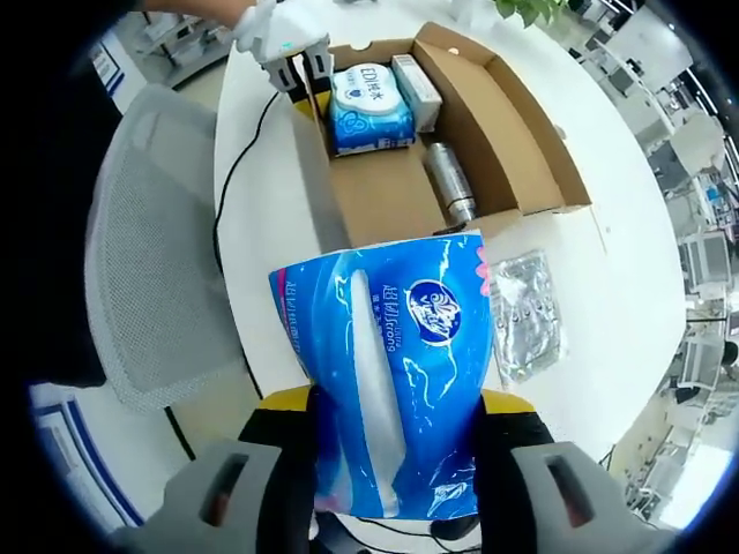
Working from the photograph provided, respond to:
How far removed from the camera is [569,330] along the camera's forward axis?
0.887 ft

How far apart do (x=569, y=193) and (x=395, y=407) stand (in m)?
0.338

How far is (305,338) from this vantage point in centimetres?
8.8

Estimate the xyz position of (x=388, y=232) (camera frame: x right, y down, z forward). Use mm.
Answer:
(1, -54, 261)

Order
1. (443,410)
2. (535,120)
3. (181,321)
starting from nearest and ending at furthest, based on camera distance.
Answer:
(443,410) → (181,321) → (535,120)

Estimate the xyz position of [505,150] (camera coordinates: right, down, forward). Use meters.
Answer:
(0.122, -0.138, 0.206)

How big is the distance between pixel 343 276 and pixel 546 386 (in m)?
0.324

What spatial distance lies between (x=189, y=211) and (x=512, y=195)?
381 millimetres

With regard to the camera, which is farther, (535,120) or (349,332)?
(535,120)

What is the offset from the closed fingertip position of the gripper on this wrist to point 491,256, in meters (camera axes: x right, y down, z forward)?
(0.110, -0.086, 0.141)

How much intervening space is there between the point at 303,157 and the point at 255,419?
0.950 feet

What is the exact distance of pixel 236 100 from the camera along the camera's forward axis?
0.871 feet

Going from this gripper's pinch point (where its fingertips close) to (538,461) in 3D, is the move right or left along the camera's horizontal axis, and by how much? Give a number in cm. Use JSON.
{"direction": "right", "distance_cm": 3.3}

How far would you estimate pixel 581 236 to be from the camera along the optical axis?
290 millimetres

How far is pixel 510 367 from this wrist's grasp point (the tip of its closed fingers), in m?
0.195

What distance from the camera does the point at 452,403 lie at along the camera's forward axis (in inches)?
3.10

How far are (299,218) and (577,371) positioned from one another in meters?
0.438

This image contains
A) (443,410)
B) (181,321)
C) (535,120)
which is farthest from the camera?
(535,120)

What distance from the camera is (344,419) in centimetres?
8.1

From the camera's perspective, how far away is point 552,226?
0.284m

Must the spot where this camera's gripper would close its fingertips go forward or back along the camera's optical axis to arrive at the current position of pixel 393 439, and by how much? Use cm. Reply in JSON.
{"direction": "back", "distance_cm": 4.9}

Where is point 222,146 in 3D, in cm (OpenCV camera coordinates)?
(-24.7, -20.3, 25.7)

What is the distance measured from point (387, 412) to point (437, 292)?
0.153 feet

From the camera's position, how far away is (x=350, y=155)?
268mm

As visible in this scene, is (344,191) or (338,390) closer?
(338,390)

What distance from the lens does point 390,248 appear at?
82 millimetres
